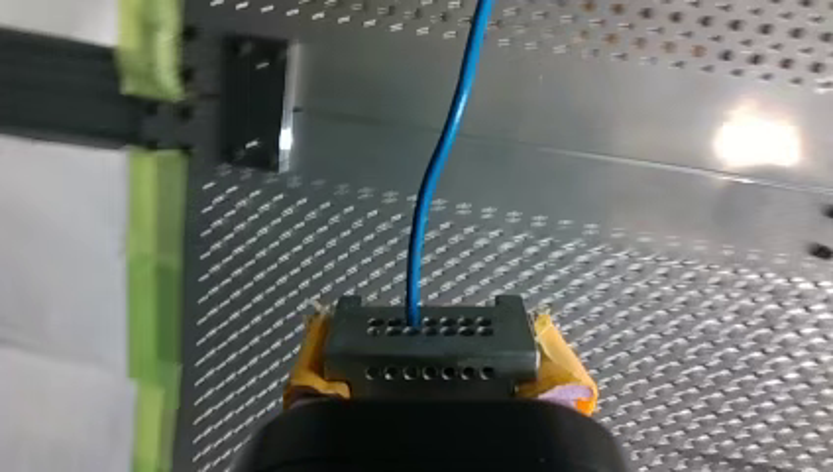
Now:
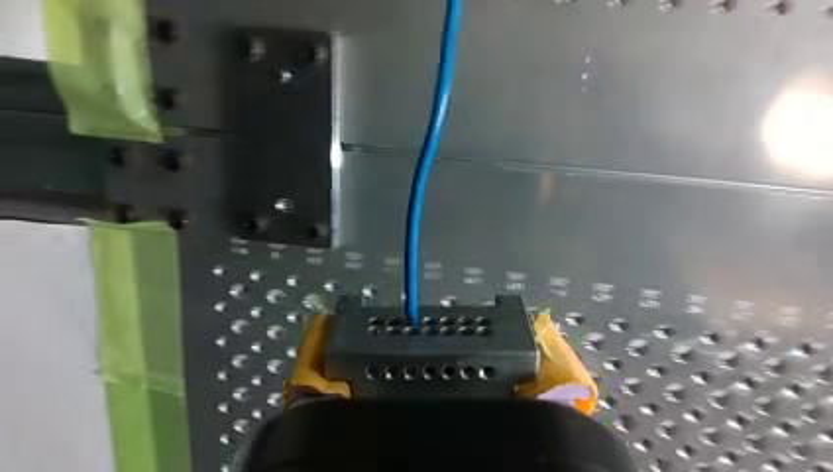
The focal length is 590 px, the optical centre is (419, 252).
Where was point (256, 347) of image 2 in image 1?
[231, 237]
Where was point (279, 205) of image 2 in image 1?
[252, 144]
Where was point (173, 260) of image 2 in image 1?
[182, 177]
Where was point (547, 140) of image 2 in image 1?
[411, 115]
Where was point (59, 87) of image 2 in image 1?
[118, 64]
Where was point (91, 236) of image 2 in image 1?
[128, 159]
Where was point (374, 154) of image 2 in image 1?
[316, 115]
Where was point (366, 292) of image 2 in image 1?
[302, 202]
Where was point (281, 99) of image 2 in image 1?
[255, 79]
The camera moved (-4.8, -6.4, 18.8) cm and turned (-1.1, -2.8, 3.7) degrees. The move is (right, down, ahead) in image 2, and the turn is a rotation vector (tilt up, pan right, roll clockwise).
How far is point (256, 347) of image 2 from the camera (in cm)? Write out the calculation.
Same point in image 1: (231, 237)
Lens distortion: small
With the camera's turn undone = (231, 237) rotated by (1.1, 2.8, -3.7) degrees = (261, 237)
Disparity in y = 237 − 347 = -110 px
Pixels from centre = 237 − 252 = -15 px
Depth = (focal length × move down − pixels from centre × move ahead) / disparity = (590 × (-6.4) − (-15) × 18.8) / (-110) = (-3776 − (-282)) / (-110) = -3494 / (-110) = 31.8 cm
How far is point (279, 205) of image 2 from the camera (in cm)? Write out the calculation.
Same point in image 1: (252, 144)
Lens distortion: small
With the camera's turn undone = (252, 144) rotated by (1.1, 2.8, -3.7) degrees = (275, 144)
Disparity in y = 144 − 205 = -61 px
Pixels from centre = 144 − 252 = -108 px
Depth = (focal length × move down − pixels from centre × move ahead) / disparity = (590 × (-6.4) − (-108) × 18.8) / (-61) = (-3776 − (-2030.4)) / (-61) = -1745.6 / (-61) = 28.6 cm
